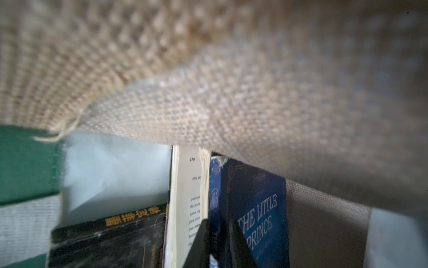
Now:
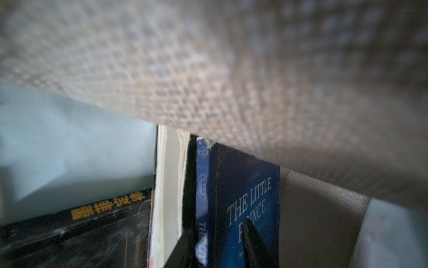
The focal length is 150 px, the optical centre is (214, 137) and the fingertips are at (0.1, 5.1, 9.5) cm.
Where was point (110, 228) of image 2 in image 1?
[132, 235]
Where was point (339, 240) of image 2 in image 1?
[352, 260]
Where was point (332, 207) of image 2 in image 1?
[340, 224]
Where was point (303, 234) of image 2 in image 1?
[314, 253]
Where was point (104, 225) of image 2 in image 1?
[128, 232]
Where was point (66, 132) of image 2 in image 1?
[107, 161]
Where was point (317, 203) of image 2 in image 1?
[324, 219]
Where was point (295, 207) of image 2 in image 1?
[303, 225]
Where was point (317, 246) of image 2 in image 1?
[330, 266]
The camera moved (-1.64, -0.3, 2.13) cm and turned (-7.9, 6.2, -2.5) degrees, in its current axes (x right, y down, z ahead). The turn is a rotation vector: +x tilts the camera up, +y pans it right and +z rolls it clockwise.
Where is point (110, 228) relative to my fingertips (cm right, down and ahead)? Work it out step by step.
Match in image 1: (132, 235)
Lens distortion: small
With the camera's turn undone = (132, 235) rotated by (7.9, -6.2, 2.5) degrees = (113, 209)
Disparity in y = 209 − 228 = -19 px
Pixels from centre = 209 − 137 = 72 px
Depth = (focal length × move down − pixels from centre × move ahead) / disparity = (150 × (-0.3) − 72 × 2.13) / (-19) = (-45 − 153.36) / (-19) = -198.36 / (-19) = 10.4 cm
Right of the camera ≈ -7.3 cm
Down from the camera ≈ 5.9 cm
Offset = (right, down, depth) − fingertips = (-7.3, 5.9, 10.4) − (0.1, 5.1, 9.5) = (-7.4, 0.8, 0.9) cm
Between the fingers? no
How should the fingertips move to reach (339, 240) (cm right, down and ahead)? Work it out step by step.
Match in image 1: (352, 260)
Lens distortion: small
With the camera's turn undone = (352, 260) rotated by (7.9, -6.2, 2.5) degrees = (310, 225)
Disparity in x = 310 − 339 = -29 px
Pixels from centre = 310 − 214 = 96 px
Depth = (focal length × move right − pixels from centre × move ahead) / disparity = (150 × (-1.64) − 96 × 2.13) / (-29) = (-246 − 204.48) / (-29) = -450.48 / (-29) = 15.5 cm
Right of the camera ≈ 13.0 cm
Down from the camera ≈ 9.9 cm
Offset = (right, down, depth) − fingertips = (13.0, 9.9, 15.5) − (0.1, 5.1, 9.5) = (12.9, 4.8, 6.0) cm
Between the fingers? no
